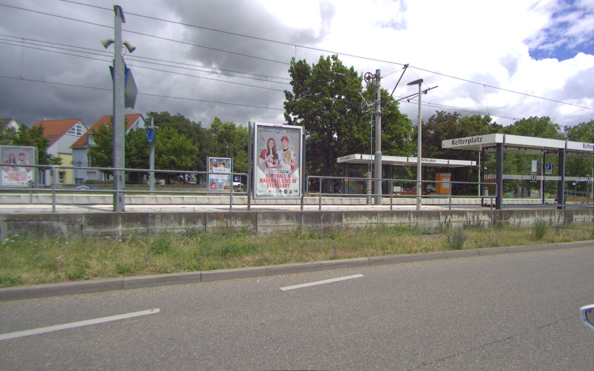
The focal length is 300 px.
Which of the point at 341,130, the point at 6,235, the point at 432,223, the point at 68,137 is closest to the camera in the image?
the point at 6,235

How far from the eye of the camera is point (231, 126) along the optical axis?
62114 millimetres

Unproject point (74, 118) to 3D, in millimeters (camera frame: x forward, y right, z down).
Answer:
(57285, -42213, -12544)

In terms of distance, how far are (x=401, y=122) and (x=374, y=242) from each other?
89.7 ft

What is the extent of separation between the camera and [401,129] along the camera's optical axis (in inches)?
1199

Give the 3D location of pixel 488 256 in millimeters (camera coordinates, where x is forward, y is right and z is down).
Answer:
(6639, 4111, 1445)

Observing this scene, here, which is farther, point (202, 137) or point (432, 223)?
point (202, 137)

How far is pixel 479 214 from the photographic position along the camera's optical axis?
10.5 meters

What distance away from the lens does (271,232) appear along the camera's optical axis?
7.13m

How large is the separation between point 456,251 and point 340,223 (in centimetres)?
290

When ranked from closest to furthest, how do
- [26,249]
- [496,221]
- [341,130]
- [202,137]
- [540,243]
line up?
[26,249], [540,243], [496,221], [341,130], [202,137]

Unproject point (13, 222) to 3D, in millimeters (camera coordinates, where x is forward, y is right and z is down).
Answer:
(5703, -5348, 630)

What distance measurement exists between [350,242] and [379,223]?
251 cm

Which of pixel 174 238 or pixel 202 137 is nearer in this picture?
pixel 174 238

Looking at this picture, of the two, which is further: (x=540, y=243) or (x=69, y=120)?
(x=69, y=120)

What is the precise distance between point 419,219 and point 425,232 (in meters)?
0.49

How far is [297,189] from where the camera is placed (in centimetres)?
805

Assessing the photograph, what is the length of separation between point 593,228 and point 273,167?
1085cm

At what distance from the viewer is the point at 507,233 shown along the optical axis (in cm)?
887

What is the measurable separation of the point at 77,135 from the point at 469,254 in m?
68.9

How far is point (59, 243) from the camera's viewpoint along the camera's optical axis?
5.86 meters

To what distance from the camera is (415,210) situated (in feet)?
30.9

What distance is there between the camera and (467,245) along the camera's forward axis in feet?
23.2
